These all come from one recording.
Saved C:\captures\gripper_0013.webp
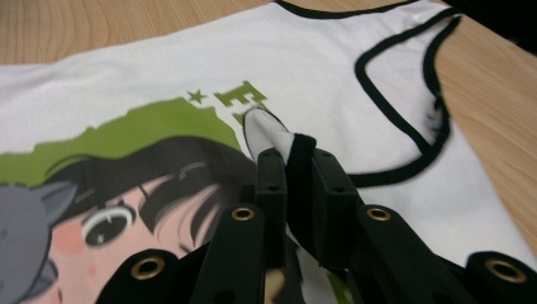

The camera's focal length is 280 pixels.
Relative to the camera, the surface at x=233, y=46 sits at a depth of 22.3 centimetres.
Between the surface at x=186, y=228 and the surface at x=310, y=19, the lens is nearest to the surface at x=186, y=228.
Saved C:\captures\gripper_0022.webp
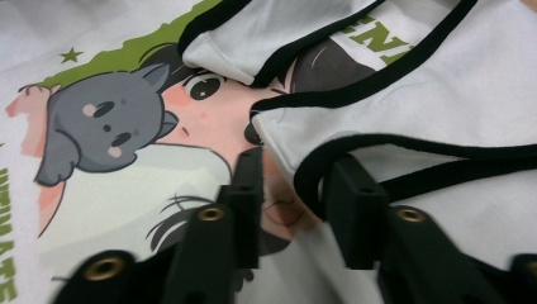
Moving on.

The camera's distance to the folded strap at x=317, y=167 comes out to 8.6 centimetres.
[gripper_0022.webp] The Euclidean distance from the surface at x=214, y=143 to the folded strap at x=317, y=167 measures 6.0 centimetres.
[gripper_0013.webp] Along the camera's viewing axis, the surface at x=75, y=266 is 12.0 centimetres out.
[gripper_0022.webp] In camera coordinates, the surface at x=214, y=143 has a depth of 13.0 centimetres.
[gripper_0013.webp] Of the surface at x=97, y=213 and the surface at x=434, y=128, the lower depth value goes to the surface at x=97, y=213.
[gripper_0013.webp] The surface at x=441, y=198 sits 15.3 centimetres from the camera.
